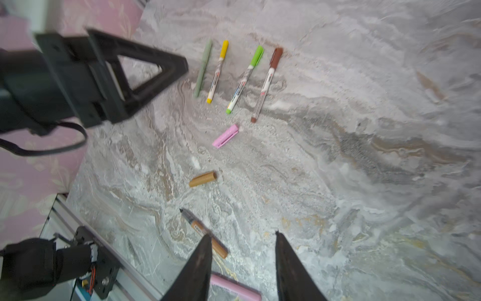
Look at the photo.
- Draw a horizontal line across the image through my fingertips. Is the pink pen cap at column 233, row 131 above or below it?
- above
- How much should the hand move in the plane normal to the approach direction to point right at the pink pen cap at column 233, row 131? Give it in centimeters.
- left 1.3 centimeters, down 2.8 centimeters
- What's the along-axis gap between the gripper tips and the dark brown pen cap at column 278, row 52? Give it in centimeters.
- 28.9 centimeters
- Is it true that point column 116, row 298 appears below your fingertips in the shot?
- yes
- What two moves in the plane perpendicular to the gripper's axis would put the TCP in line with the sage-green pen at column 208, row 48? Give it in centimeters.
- left 7.6 centimeters, up 10.2 centimeters
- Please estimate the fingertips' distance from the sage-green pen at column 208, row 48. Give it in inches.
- 16.4 inches
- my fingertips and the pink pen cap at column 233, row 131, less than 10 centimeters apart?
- no
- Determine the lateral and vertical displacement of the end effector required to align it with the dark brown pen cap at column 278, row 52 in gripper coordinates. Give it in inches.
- right 2.8 inches, up 3.6 inches
